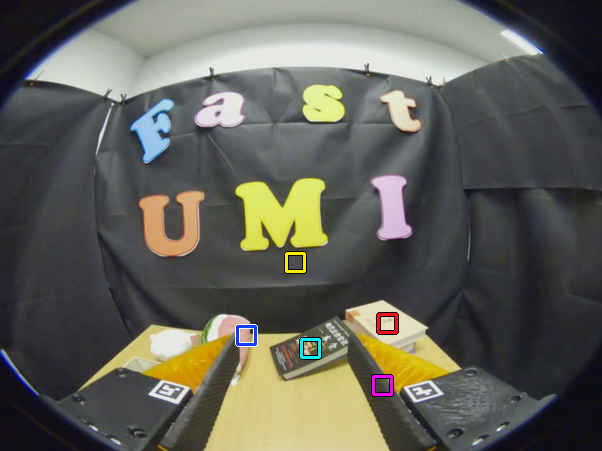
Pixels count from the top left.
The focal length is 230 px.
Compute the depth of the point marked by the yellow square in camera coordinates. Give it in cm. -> 89.5 centimeters
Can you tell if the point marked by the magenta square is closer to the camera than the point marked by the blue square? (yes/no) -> Yes
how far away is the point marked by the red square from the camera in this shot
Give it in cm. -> 59.6 centimeters
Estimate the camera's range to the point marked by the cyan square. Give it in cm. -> 57.9 centimeters
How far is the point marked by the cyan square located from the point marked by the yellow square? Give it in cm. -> 40.4 centimeters
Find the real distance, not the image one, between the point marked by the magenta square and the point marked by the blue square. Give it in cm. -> 71.8 centimeters
